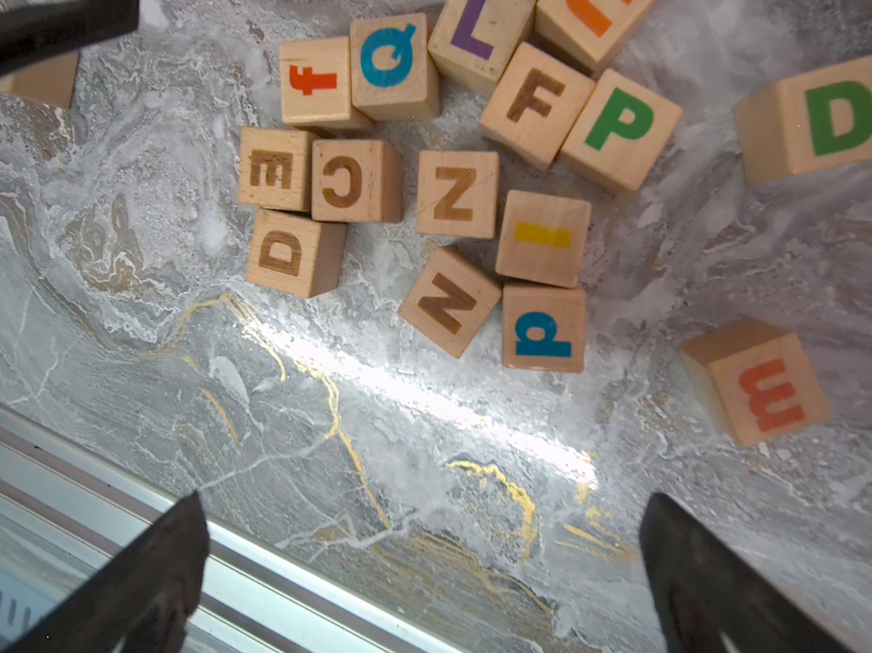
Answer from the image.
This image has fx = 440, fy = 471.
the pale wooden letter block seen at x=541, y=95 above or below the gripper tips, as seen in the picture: above
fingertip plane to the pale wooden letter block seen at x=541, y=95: 10 cm
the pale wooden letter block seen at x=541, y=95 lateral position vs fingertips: right 4 cm
